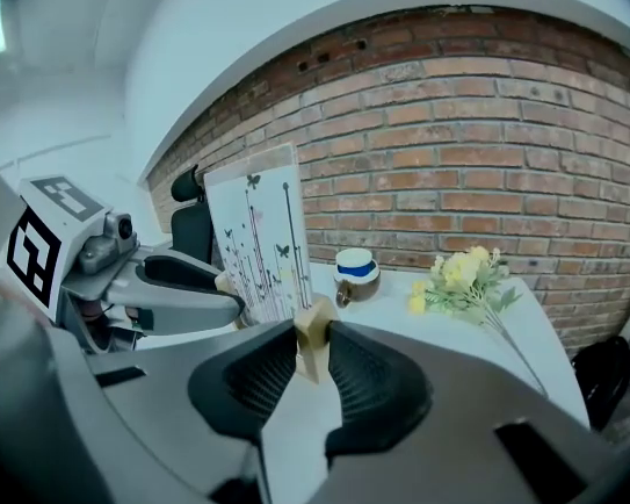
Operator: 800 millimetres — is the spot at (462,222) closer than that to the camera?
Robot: yes
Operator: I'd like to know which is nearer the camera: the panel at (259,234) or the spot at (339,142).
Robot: the panel at (259,234)
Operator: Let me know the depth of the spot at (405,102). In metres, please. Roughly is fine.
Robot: 0.32 metres
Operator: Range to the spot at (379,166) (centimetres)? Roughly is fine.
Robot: 43 centimetres
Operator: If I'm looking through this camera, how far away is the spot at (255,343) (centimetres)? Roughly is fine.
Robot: 8 centimetres
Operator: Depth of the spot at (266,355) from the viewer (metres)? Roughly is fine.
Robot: 0.08 metres
